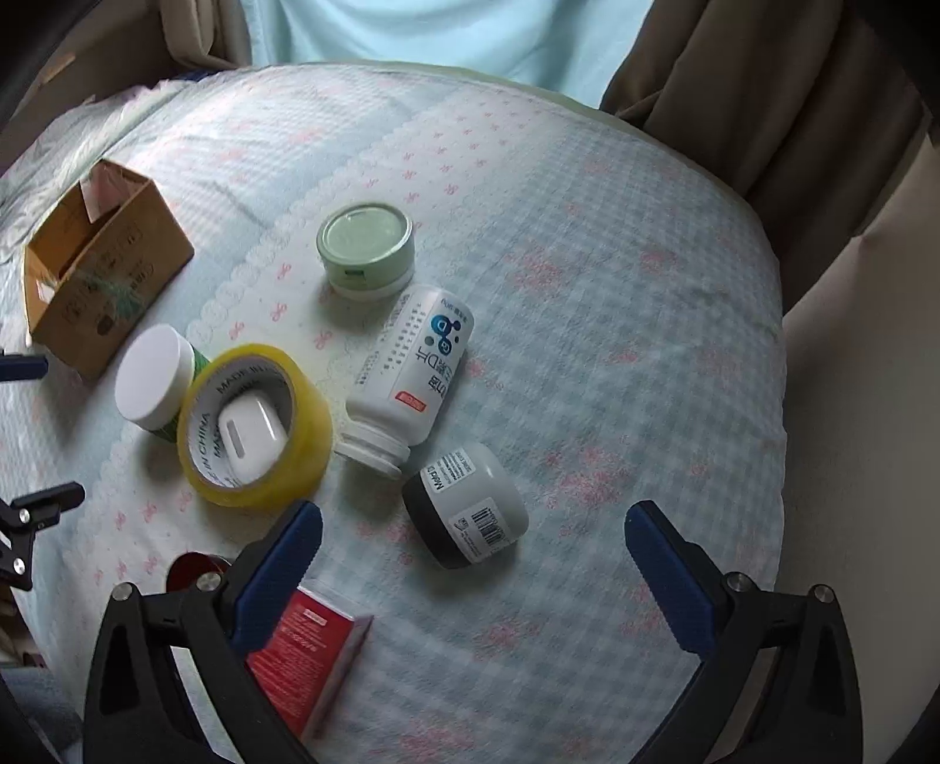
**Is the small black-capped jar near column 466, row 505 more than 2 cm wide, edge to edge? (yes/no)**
yes

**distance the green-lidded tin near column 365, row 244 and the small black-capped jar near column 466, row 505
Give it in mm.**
177 mm

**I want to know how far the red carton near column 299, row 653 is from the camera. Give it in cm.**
12.5 cm

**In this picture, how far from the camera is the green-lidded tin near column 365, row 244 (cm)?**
21.6 cm

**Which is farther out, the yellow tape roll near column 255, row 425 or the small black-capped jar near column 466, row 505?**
the yellow tape roll

